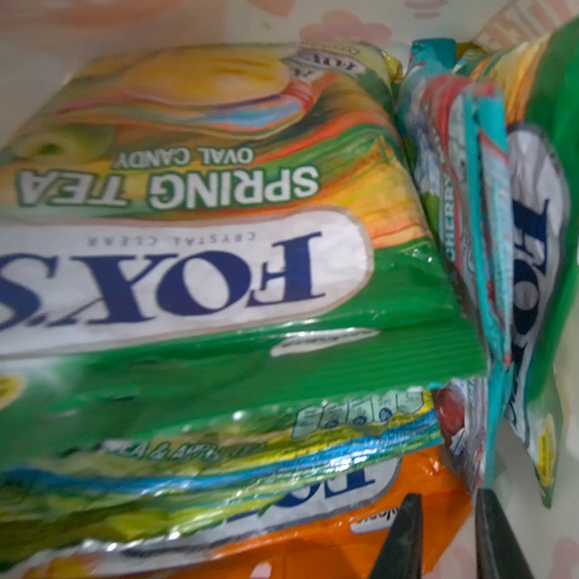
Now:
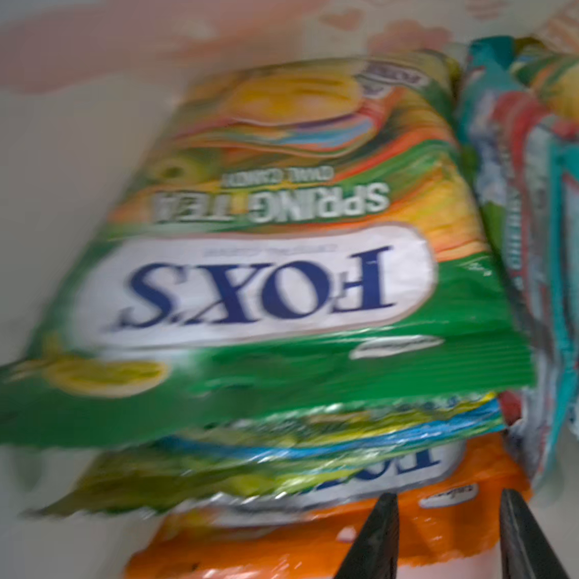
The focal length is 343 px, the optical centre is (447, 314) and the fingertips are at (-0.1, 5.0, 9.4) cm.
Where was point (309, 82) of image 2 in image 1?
[229, 62]
